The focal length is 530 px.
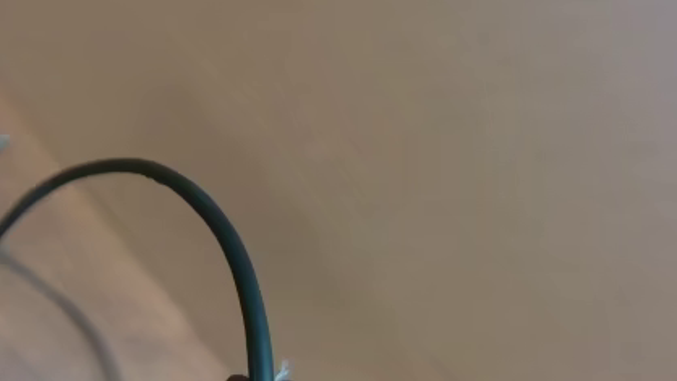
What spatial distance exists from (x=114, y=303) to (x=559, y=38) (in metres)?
0.49

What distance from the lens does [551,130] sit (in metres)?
0.38

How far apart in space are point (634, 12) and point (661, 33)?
20 millimetres

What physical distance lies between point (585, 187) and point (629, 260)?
62 mm

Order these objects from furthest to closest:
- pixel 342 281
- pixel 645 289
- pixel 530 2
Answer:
pixel 342 281
pixel 645 289
pixel 530 2

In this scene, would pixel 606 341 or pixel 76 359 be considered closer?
pixel 606 341

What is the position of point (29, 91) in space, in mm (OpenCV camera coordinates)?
(-347, -112, 558)

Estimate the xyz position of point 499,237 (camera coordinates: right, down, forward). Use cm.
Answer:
(12.2, 3.7, 42.2)

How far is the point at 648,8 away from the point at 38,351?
55.6 cm

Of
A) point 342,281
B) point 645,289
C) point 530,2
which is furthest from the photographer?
point 342,281

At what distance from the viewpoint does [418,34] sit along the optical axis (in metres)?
0.39

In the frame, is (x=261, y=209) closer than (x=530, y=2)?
No

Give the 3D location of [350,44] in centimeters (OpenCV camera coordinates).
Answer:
(0.8, -10.9, 40.7)

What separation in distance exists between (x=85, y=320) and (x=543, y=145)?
18.14 inches

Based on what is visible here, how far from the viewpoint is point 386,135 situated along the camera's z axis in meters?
0.42

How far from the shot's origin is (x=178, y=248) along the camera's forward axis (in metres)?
0.56

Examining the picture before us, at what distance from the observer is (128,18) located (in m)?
0.47

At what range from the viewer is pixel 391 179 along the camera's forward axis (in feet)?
1.43

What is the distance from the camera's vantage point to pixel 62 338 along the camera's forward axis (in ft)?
1.62

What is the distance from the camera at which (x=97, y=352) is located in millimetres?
514

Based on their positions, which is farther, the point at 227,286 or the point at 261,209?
the point at 227,286

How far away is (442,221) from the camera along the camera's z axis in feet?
1.43

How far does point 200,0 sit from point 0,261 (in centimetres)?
32.6
